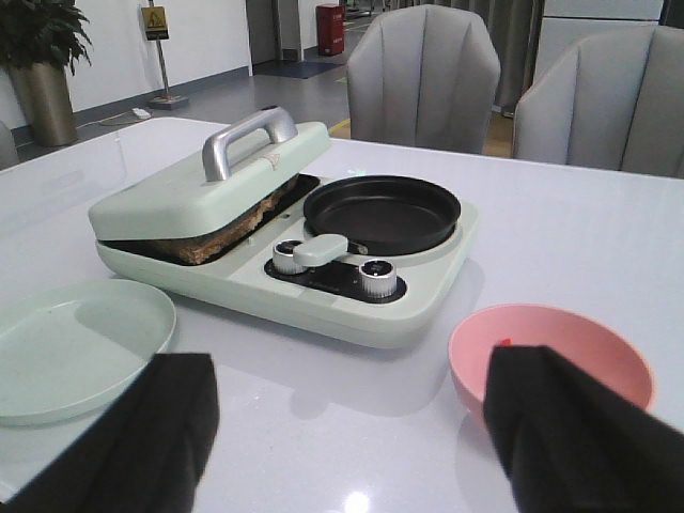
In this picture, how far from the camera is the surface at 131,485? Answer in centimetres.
6.8

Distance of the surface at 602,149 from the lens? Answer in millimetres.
1219

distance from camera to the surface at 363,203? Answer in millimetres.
602

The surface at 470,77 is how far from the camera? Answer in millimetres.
1641

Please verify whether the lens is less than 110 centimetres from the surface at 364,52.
No

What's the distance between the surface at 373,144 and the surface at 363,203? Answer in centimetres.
40.3

